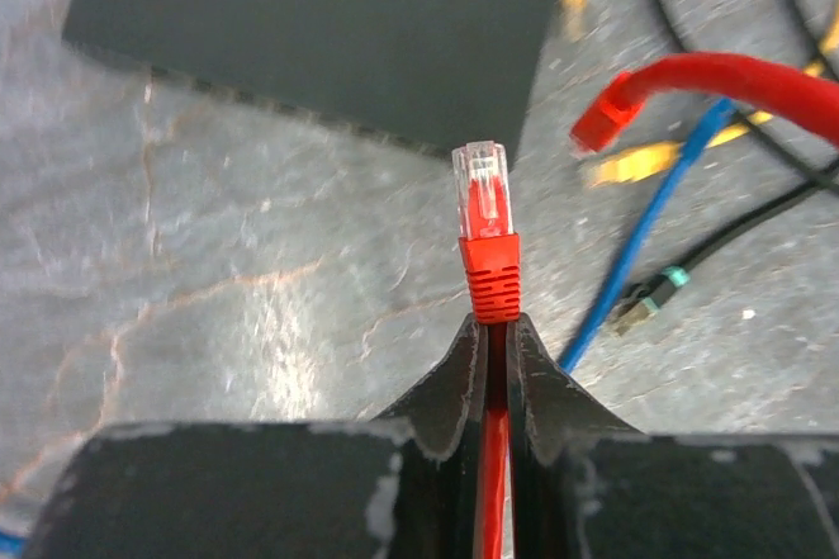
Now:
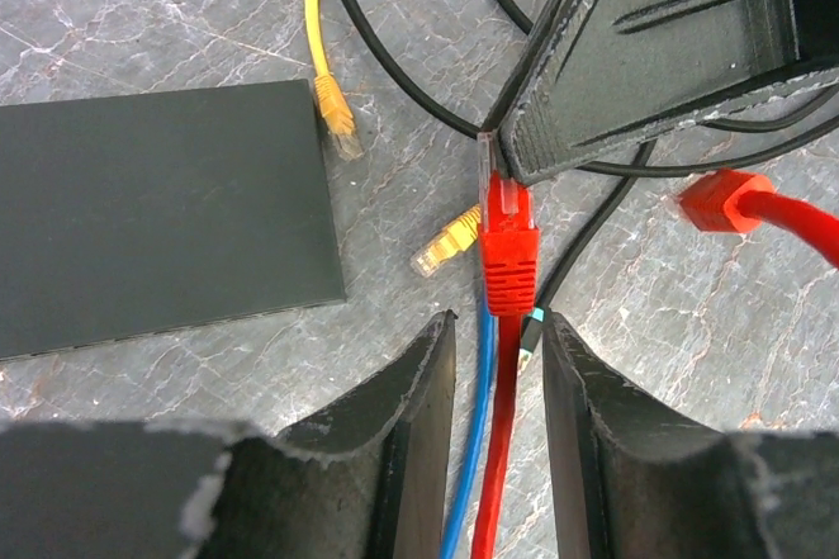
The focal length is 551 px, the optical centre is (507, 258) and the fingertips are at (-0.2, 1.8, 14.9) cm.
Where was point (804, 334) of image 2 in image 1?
out of view
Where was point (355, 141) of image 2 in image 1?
[580, 19]
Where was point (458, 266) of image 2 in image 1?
[617, 194]
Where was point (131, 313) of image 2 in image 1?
[306, 88]
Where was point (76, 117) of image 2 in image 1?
out of view
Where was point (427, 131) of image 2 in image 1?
[644, 47]
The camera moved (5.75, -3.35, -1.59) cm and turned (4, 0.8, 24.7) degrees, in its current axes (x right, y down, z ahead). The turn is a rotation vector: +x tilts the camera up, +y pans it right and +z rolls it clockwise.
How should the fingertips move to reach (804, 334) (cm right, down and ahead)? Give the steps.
Match in image 1: out of view, so can't triangulate
Estimated depth ≈ 29.9 cm
Right of the camera ≈ 16.3 cm
Down from the camera ≈ 4.1 cm
Offset = (right, down, depth) - fingertips = (16.3, 4.1, 29.9) - (-0.2, 1.8, 14.9) = (16.5, 2.3, 15.0) cm
Between the fingers? no
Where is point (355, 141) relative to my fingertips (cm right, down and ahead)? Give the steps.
Match in image 1: (580, 19)
Lens distortion: small
Corrected for the turn = (580, 19) rotated by (-4, -0.8, -24.7) degrees = (475, 56)
Disparity in x = 475 - 355 = 120 px
Pixels from centre = 475 - 507 = -32 px
Depth = (focal length * move right - pixels from centre * move ahead) / disparity = (551 * 5.75 - (-32) * (-1.59)) / 120 = (3168.25 - 50.88) / 120 = 3117.37 / 120 = 26.0 cm
Right of the camera = (x - centre x) * depth / focal length = (355 - 507) * 26.0 / 551 = -7.2 cm
Down from the camera = (y - centre y) * depth / focal length = (141 - 258) * 26.0 / 551 = -5.5 cm
Offset = (right, down, depth) - fingertips = (-7.2, -5.5, 26.0) - (-0.2, 1.8, 14.9) = (-7.0, -7.3, 11.1) cm
Between the fingers? no
